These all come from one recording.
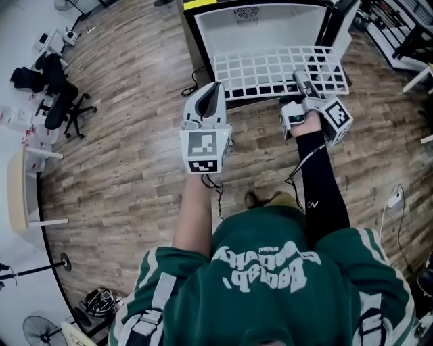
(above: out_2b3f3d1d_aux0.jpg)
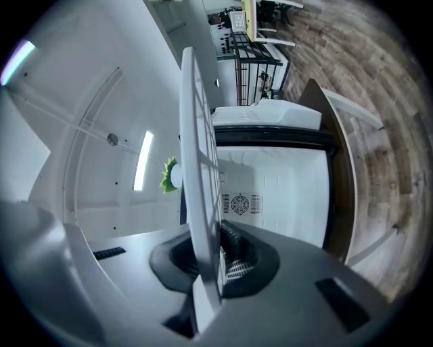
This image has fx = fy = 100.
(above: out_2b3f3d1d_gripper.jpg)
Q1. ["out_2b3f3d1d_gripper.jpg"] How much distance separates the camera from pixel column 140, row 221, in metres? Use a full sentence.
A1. The camera sees pixel column 140, row 221 at a depth of 2.35 meters.

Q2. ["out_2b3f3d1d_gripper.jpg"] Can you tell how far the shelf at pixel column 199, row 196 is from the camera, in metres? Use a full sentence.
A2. The camera sees the shelf at pixel column 199, row 196 at a depth of 0.06 meters.

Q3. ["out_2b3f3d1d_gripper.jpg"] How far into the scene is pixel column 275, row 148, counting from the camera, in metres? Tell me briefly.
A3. The depth at pixel column 275, row 148 is 0.26 meters.

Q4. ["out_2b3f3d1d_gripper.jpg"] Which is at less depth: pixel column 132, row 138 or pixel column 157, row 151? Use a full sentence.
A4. For pixel column 132, row 138 versus pixel column 157, row 151, closer to the camera is pixel column 132, row 138.

